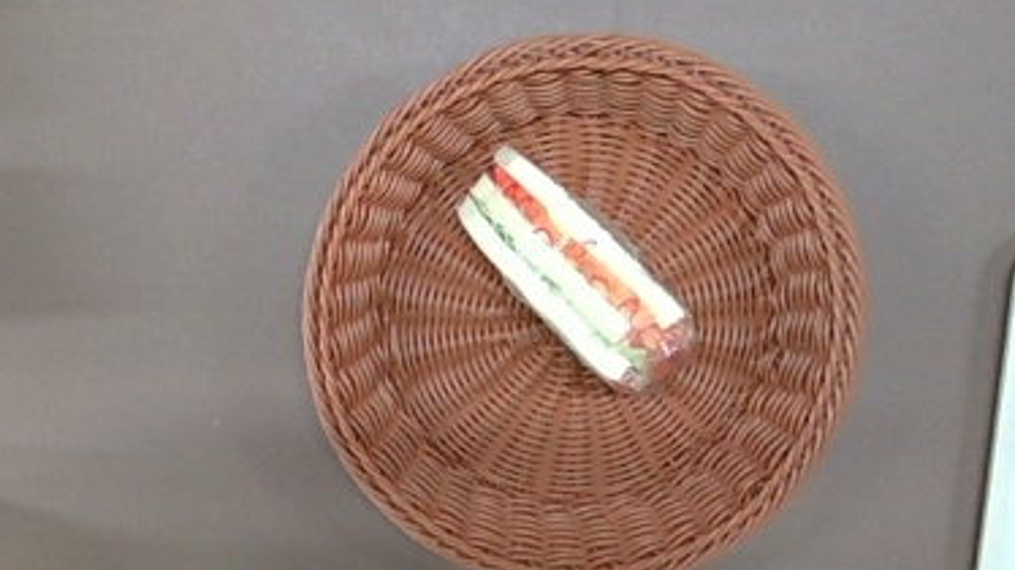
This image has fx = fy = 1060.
Between the basket located at column 446, row 427 and the sandwich, which one is actually smaller?
The sandwich

In the picture, does the path from the sandwich to the basket located at column 446, row 427 go down or up?
Down

